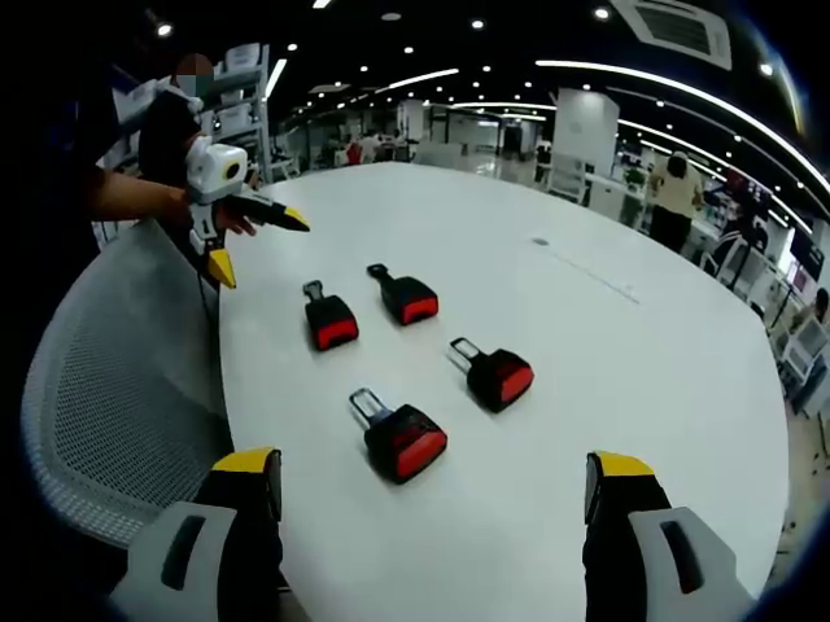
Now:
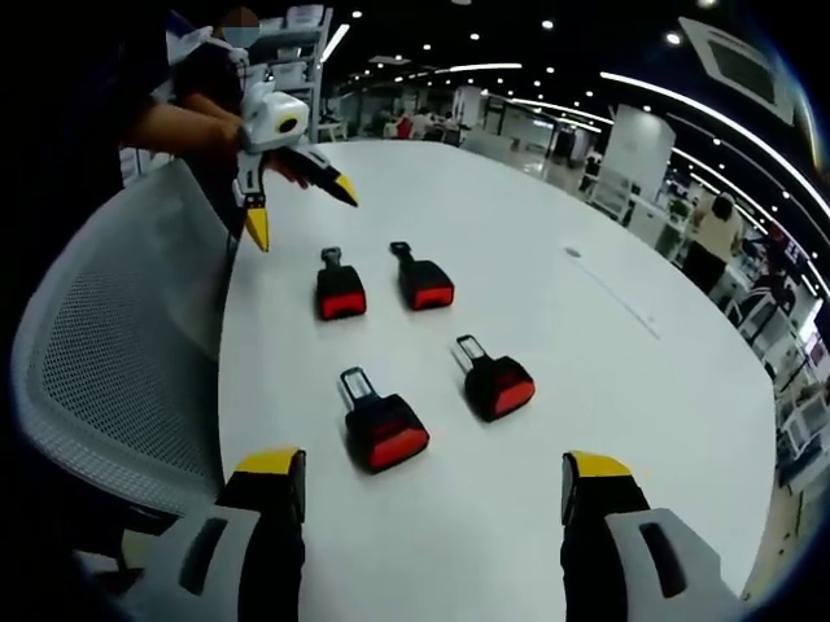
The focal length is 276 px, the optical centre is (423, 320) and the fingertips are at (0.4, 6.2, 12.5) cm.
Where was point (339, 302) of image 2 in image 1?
[331, 331]
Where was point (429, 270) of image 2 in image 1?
[410, 285]
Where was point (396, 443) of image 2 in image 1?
[417, 450]
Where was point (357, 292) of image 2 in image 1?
[347, 318]
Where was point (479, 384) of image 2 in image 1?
[480, 380]
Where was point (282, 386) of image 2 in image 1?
[294, 420]
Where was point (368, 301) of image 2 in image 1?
[359, 324]
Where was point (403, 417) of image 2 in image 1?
[419, 424]
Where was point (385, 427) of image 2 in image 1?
[403, 436]
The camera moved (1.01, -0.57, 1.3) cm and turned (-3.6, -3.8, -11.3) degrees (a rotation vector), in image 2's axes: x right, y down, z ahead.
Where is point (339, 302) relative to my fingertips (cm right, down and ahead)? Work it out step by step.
In image 1: (331, 331)
Lens distortion: small
Without the rotation = (331, 331) rotated by (3.6, 3.8, 11.3) degrees = (352, 298)
Parallax in x = 352 - 339 = 13 px
Pixels from centre = 352 - 423 = -71 px
Depth = (focal length * move right - pixels from centre * move ahead) / parallax = (276 * 1.01 - (-71) * 1.3) / 13 = (278.76 - (-92.3)) / 13 = 371.06 / 13 = 28.5 cm
Right of the camera ~ -9.1 cm
Down from the camera ~ -2.0 cm
Offset = (right, down, depth) - fingertips = (-9.1, -2.0, 28.5) - (0.4, 6.2, 12.5) = (-9.5, -8.2, 16.0) cm
Between the fingers? no
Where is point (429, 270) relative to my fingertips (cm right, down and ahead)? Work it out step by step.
In image 1: (410, 285)
Lens distortion: small
Without the rotation = (410, 285) rotated by (3.6, 3.8, 11.3) degrees = (437, 267)
Parallax in x = 437 - 429 = 8 px, too small to triangulate
Estimated depth ~ 32.7 cm
Right of the camera ~ 0.7 cm
Down from the camera ~ -6.1 cm
Offset = (right, down, depth) - fingertips = (0.7, -6.1, 32.7) - (0.4, 6.2, 12.5) = (0.3, -12.3, 20.2) cm
Between the fingers? no
